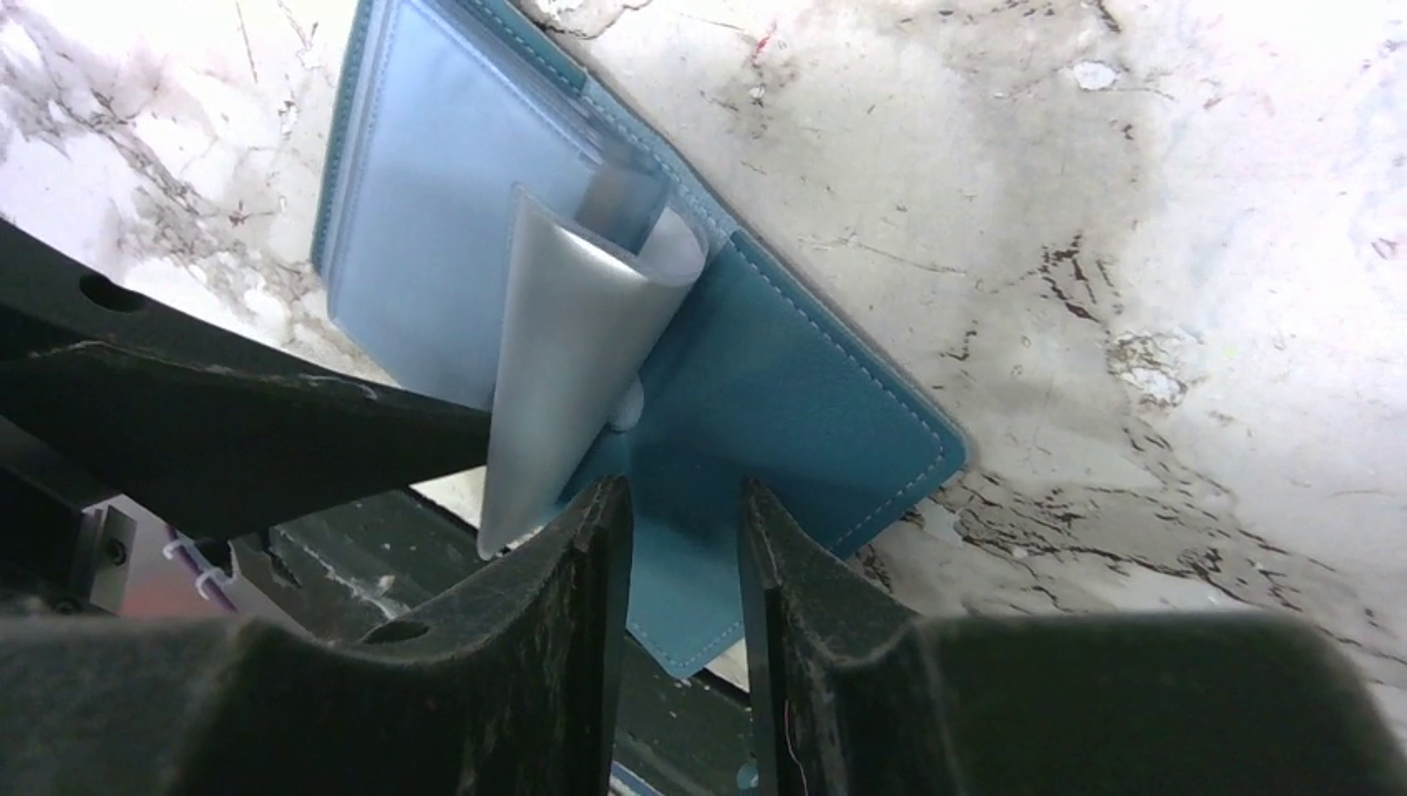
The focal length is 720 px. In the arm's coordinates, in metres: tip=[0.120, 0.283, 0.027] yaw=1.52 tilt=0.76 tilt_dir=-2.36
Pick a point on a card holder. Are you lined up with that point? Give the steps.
Card holder: at (778, 402)
Going straight down, the gripper lands at: (704, 478)
Error right in the image ≈ 0.017 m
Error up in the image ≈ 0.021 m
Image right, in the arm's axes = (cos(yaw), sin(yaw)) = (cos(1.52), sin(1.52)) = (0.051, 0.999)
Image up, in the arm's axes = (-sin(yaw), cos(yaw)) = (-0.999, 0.051)
Move = error right × image right + error up × image up = 0.017 × (0.051, 0.999) + 0.021 × (-0.999, 0.051) = (-0.020, 0.018) m
Target = tip + move = (0.120, 0.283) + (-0.020, 0.018) = (0.100, 0.301) m
Length of the move = √((-0.020)² + 0.018²) = 0.027 m
Lined up (within 0.02 m)? 0.027 ≥ 0.02, so no
